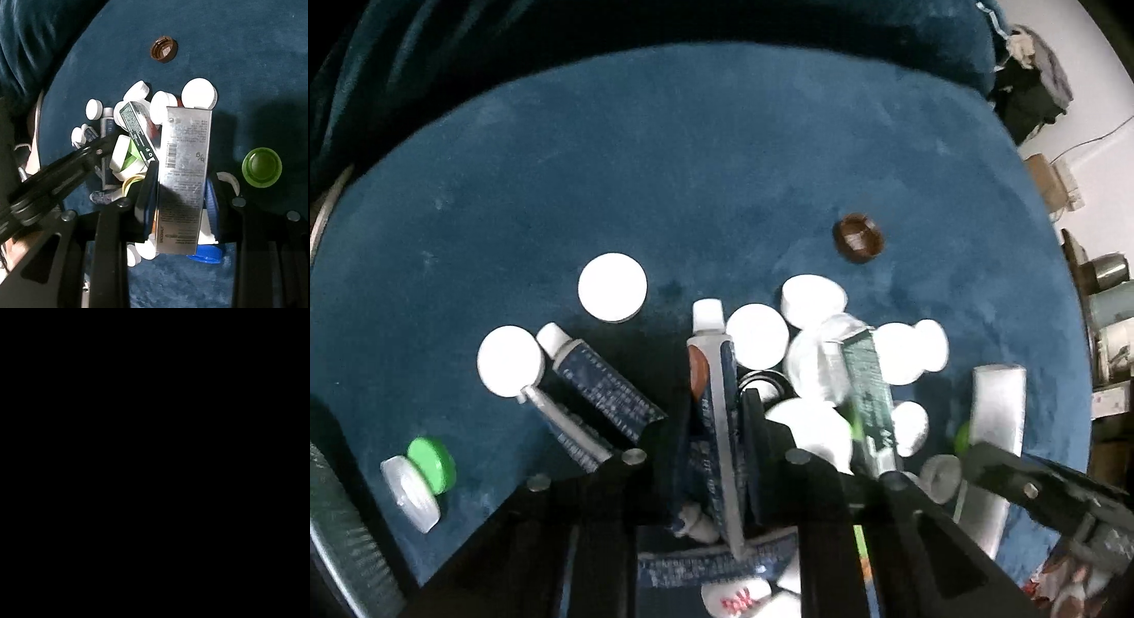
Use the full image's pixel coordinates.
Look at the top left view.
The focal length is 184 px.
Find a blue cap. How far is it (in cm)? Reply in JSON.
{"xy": [205, 254], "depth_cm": 13.2}
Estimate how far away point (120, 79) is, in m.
0.241
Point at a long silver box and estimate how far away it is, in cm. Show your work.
Location: (186, 160)
Endpoints: (158, 179), (204, 183)
Apparent span = sqrt((204 - 158)^2 + (183 - 179)^2) = 46 px
True span: about 2.8 cm
Depth = focal length * true span / apparent span = 184 * 2.8 / 46 = 11.2 cm
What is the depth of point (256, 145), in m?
0.144
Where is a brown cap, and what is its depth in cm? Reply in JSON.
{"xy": [164, 49], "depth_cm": 19.7}
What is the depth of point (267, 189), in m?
0.134
